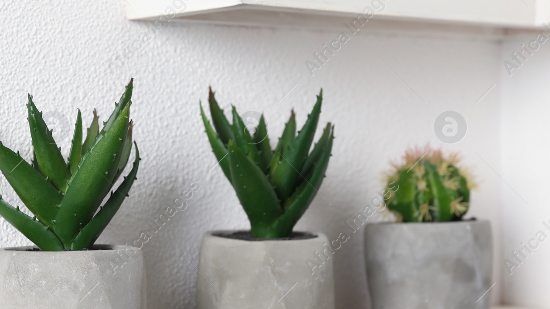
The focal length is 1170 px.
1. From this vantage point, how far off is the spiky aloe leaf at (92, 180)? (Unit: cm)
60.4 centimetres.
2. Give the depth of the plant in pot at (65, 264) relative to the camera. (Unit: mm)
601 millimetres.
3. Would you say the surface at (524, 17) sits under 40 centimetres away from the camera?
No.
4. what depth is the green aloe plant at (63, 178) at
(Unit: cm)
62.3 centimetres.
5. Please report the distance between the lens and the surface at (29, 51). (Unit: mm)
680 millimetres.
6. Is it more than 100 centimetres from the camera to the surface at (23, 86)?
No.
